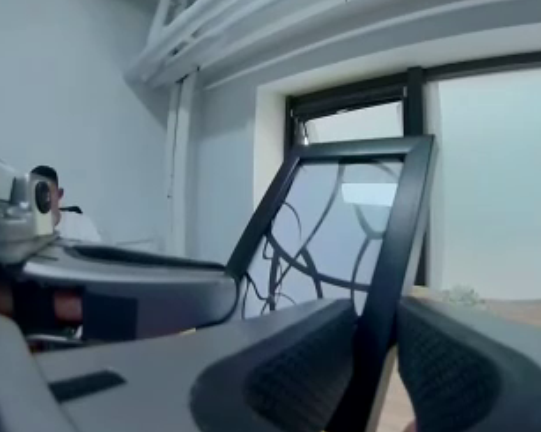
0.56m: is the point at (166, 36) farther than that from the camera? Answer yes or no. yes
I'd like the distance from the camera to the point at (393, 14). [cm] Roughly 88.6cm from the viewpoint.
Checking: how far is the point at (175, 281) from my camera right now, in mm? Estimated at 121mm.
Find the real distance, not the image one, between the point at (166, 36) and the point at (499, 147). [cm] About 192.6cm.
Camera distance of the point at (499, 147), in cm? Its depth is about 89.4cm.
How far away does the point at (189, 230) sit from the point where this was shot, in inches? Approximately 84.1in.
